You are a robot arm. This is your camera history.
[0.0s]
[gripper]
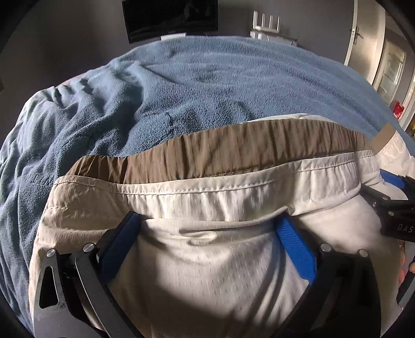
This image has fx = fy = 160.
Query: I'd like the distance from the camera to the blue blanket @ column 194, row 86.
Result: The blue blanket @ column 194, row 86 sits about 23.5 centimeters away.
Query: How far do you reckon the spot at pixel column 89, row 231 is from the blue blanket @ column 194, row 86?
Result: About 24.4 centimeters.
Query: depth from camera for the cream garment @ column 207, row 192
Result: Approximately 10.3 centimeters.
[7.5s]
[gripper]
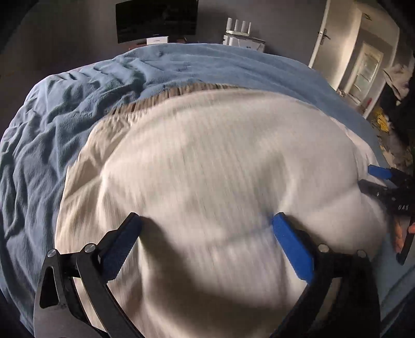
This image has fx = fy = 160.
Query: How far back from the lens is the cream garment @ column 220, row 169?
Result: 11.4 centimeters, roughly.
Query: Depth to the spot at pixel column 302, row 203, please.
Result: That's 10.3 centimeters.
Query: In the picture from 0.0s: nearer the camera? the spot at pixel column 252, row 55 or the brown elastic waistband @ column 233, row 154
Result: The brown elastic waistband @ column 233, row 154.
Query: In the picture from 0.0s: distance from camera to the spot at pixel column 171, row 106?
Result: About 20.3 centimeters from the camera.
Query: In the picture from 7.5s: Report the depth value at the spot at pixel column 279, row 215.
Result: It's about 9.6 centimeters away.
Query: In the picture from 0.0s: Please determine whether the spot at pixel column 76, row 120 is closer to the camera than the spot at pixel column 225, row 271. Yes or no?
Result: no
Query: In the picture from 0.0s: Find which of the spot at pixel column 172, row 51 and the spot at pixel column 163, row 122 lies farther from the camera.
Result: The spot at pixel column 172, row 51 is deeper.
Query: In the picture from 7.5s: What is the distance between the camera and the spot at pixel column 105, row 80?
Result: Roughly 33.6 centimeters from the viewpoint.
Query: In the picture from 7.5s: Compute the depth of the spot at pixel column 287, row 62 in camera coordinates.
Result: I'd say 55.3 centimeters.
